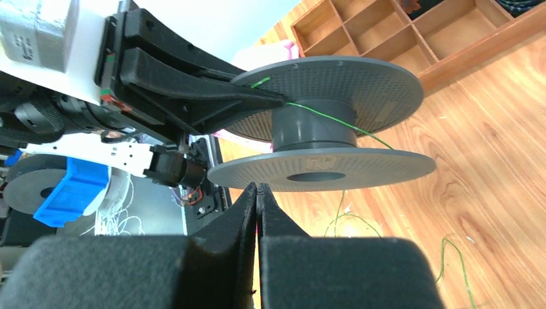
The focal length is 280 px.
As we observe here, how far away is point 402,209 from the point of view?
38.8 cm

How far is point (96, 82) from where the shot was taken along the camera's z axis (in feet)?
0.530

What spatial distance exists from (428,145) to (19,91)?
1.461ft

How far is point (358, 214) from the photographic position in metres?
0.424

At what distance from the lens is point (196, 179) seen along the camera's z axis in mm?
633

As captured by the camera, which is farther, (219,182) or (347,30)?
(347,30)

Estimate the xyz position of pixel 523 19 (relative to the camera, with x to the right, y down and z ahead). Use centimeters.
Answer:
(29.7, -15.7, 32.4)

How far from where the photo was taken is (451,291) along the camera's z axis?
330 mm

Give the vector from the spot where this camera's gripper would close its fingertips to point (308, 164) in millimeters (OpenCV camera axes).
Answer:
(33, -11, 51)

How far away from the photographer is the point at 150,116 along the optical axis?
0.188 m

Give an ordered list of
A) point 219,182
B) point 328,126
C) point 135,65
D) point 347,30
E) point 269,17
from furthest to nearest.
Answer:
point 269,17 > point 347,30 > point 219,182 > point 328,126 > point 135,65

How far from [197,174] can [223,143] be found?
94mm

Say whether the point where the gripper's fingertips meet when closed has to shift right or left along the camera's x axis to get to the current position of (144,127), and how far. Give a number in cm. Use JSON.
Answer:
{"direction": "left", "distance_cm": 8.6}

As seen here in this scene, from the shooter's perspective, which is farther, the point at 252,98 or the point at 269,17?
the point at 269,17

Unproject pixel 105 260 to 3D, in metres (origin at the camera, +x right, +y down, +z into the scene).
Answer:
(-0.019, 0.012, 0.032)

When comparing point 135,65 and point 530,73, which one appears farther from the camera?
point 530,73

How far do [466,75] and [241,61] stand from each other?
1.512 feet

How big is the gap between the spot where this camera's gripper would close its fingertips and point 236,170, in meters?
0.079

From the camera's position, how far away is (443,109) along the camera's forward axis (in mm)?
391

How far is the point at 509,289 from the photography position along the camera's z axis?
301 mm

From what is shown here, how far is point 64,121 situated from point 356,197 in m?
0.379

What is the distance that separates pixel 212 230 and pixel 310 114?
17.0cm

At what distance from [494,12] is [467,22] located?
0.044m

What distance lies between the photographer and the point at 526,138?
32.8 cm

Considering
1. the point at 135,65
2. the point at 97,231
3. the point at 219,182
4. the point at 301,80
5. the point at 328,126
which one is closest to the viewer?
the point at 135,65

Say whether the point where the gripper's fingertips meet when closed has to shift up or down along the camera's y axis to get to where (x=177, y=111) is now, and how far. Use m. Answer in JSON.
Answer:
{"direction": "up", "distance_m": 0.050}

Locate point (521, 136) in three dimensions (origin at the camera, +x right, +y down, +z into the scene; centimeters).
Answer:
(30.4, -1.9, 33.1)
